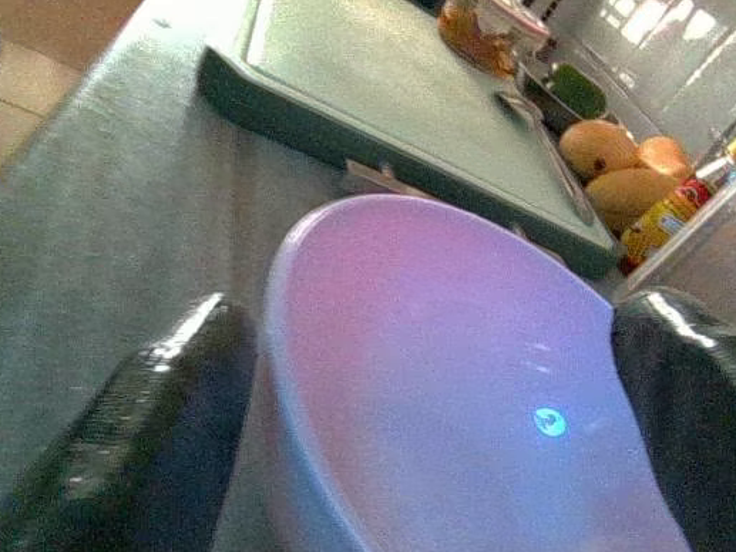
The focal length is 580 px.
Q1. Is pixel x=177, y=34 at a shallower depth than pixel x=161, y=282? Format: JSON
A1. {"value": false}

Q2. Check whether the distance from the camera to pixel x=470, y=460 is below 10cm. Format: JSON
A2. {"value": false}

Q3. If you measured straight from pixel x=161, y=282 to pixel x=507, y=40 with a ruler, what would you get? Answer in cm. Format: JSON
A3. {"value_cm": 46.6}

Q4. What is the depth value of pixel x=507, y=40? Answer in cm. Format: JSON
A4. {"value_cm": 52.8}

